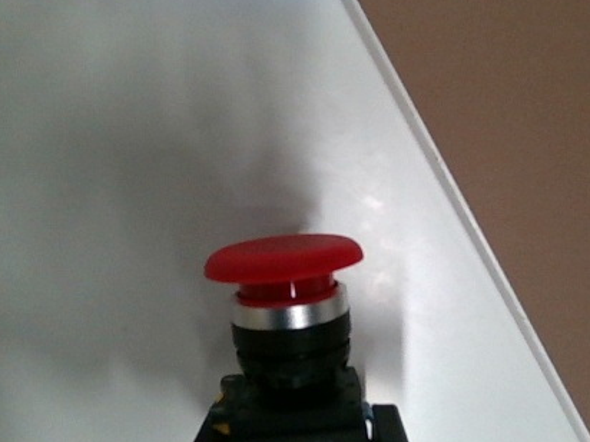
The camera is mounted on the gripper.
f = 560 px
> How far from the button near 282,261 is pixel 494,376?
roughly 9.5 centimeters
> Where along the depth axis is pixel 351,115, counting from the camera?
roughly 17.0 centimeters
